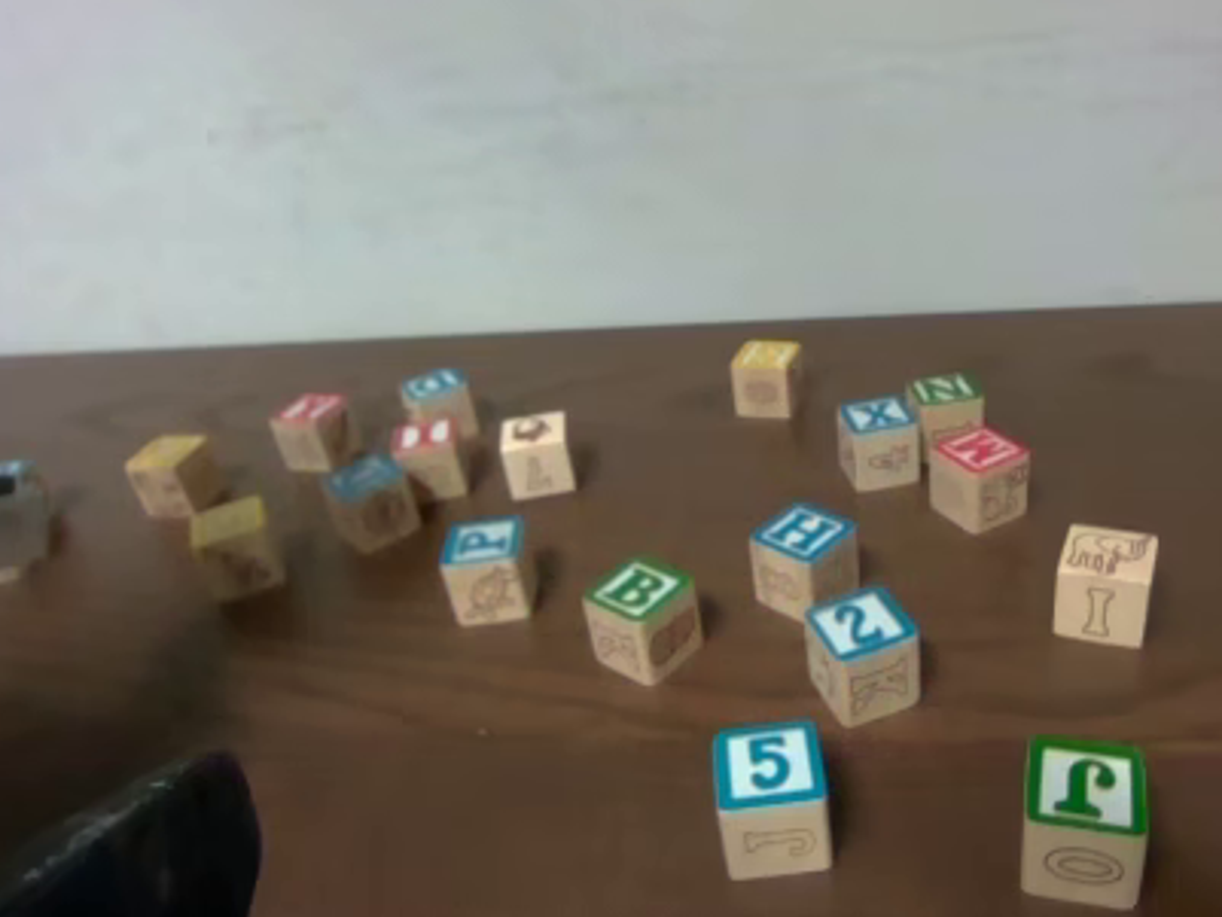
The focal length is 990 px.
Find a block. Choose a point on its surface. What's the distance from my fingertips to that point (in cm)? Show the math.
Where the fingertips would meet: at (732, 834), depth ≈ 9.5 cm
Block: at (1086, 817), depth ≈ 25.0 cm
Ahead = object depth - fingertip depth = 25.0 - 9.5 = 15.5 cm
Right of the fingertips ≈ 8.9 cm
Down from the fingertips ≈ 5.3 cm
Straight-line distance = √(ahead² + right² + down²) = √(15.5² + 8.9² + 5.3²) = 18.6 cm
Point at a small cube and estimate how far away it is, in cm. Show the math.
Pixel: (1104, 568)
Opposite edges: (1097, 639), (1111, 531)
Size in the image = √((1111 - 1097)² + (639 - 531)²) = 109 px
Physical size ≈ 3.8 cm
Depth = focal length × physical size / size in the image = 990 × 3.8 / 109 = 34.5 cm
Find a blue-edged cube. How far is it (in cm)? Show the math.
Pixel: (809, 540)
Opposite edges: (757, 586), (856, 526)
Size in the image = √((856 - 757)² + (586 - 526)²) = 116 px
Physical size ≈ 4.4 cm
Depth = focal length × physical size / size in the image = 990 × 4.4 / 116 = 37.6 cm
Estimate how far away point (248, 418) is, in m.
0.585
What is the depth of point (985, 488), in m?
0.398
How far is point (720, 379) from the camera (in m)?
0.557
